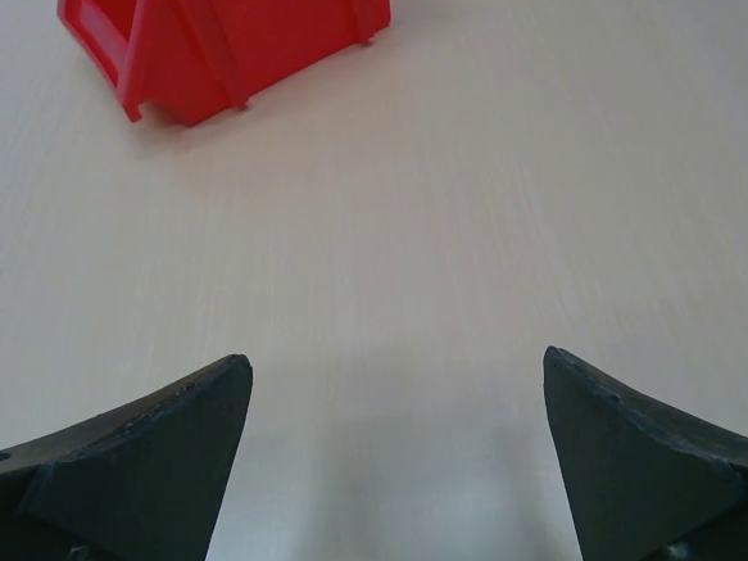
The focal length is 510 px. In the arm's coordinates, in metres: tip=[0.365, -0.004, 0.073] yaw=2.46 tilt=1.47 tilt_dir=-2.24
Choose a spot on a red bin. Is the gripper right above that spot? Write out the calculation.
Red bin: at (189, 50)
Spot straight below the gripper: (411, 428)
Gap right in the picture ≈ -0.107 m
Gap up in the picture ≈ 0.178 m
Picture right, in the arm's axes = (cos(yaw), sin(yaw)) = (cos(2.46), sin(2.46)) = (-0.777, 0.630)
Picture up, in the arm's axes = (-sin(yaw), cos(yaw)) = (-0.630, -0.777)
Move = gap right × picture right + gap up × picture up = -0.107 × (-0.777, 0.630) + 0.178 × (-0.630, -0.777) = (-0.029, -0.206) m
Goal = tip + move = (0.365, -0.004) + (-0.029, -0.206) = (0.336, -0.210) m
Distance to move = √((-0.029)² + (-0.206)²) = 0.208 m
Lined up (within 0.02 m)? 0.208 ≥ 0.02, so no
